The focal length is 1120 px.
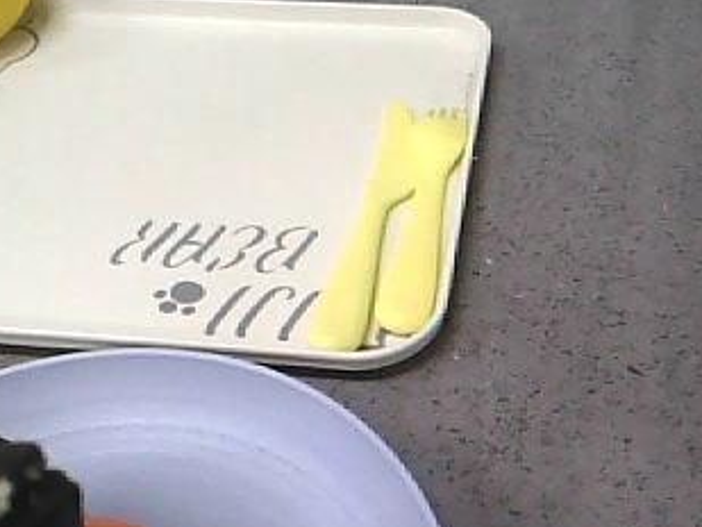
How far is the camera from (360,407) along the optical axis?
0.405 meters

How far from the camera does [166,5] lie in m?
0.626

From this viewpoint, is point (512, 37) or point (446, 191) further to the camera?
point (512, 37)

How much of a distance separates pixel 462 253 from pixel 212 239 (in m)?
0.106

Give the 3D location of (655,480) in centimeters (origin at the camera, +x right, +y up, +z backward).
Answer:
(10.1, -7.2, -37.1)

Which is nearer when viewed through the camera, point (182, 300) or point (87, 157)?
point (182, 300)

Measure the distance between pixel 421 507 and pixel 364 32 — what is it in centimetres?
33.5

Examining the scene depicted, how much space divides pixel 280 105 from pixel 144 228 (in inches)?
4.16

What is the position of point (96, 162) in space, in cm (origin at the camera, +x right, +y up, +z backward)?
(-11.8, 4.7, -52.7)

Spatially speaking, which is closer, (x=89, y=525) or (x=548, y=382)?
(x=89, y=525)

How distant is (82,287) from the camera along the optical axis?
1.516ft

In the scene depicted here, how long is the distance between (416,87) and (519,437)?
0.226m

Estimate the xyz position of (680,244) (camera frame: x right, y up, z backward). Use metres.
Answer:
(0.136, 0.008, -0.458)

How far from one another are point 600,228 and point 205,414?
0.189 metres

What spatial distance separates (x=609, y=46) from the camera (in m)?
0.581

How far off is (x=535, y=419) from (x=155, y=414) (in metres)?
0.131

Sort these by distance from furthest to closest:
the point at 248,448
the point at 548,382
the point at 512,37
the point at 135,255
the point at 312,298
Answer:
the point at 512,37 → the point at 135,255 → the point at 312,298 → the point at 548,382 → the point at 248,448

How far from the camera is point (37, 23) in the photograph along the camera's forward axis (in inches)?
24.80

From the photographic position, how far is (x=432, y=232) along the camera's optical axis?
1.520ft

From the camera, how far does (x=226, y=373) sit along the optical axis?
382 millimetres

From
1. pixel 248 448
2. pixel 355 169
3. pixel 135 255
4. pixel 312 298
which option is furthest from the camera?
pixel 355 169

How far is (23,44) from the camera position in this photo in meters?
0.613

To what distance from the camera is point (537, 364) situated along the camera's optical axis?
414 mm
